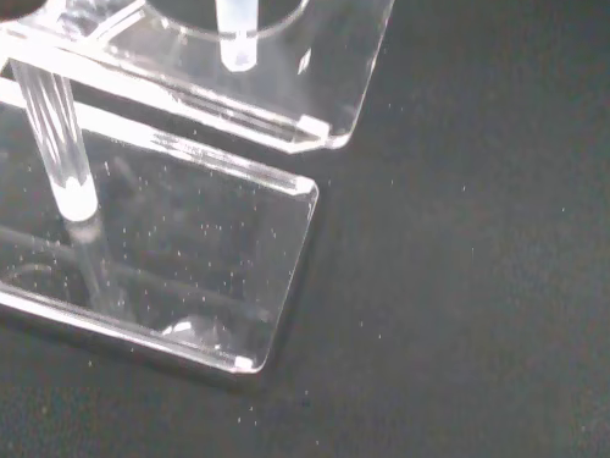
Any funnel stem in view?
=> Yes
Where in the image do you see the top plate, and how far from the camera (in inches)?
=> (345,54), 7 in
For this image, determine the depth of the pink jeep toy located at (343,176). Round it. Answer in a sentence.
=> I can't find the pink jeep toy in this picture.
